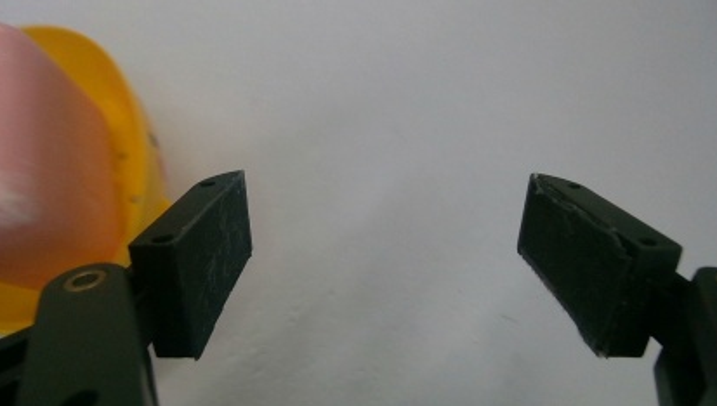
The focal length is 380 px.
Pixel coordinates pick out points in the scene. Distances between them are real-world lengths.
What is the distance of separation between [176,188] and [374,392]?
0.129 meters

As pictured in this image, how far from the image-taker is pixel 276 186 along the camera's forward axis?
7.28 inches

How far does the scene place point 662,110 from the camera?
22.4 cm

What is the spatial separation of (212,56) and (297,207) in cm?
11.6

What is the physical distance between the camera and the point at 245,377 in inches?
5.63

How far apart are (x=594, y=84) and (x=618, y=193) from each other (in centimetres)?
7.8

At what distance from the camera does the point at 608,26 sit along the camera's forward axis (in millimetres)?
258

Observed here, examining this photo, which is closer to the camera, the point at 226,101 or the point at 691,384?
the point at 691,384

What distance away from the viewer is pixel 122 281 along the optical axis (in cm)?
6.8

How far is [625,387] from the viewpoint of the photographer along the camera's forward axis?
15.0 centimetres

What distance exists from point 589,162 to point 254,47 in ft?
0.672

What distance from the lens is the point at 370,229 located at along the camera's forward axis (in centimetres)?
17.7

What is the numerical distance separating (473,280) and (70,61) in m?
0.196

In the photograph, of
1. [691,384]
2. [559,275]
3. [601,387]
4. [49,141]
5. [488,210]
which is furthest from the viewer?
[488,210]

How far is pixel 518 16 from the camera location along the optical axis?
0.259 metres

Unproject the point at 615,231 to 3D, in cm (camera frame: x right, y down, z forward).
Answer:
(5.1, 0.6, 7.4)

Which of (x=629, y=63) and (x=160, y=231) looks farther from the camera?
(x=629, y=63)

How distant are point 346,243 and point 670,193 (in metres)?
0.175

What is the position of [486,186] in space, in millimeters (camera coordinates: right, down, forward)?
(66, -8, 192)

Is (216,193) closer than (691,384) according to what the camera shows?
No

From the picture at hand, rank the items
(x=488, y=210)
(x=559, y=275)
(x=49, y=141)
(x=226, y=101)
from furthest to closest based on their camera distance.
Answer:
(x=226, y=101) > (x=488, y=210) > (x=49, y=141) > (x=559, y=275)

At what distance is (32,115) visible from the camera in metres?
0.120

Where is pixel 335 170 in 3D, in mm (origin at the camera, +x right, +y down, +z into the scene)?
(-11, -16, 191)
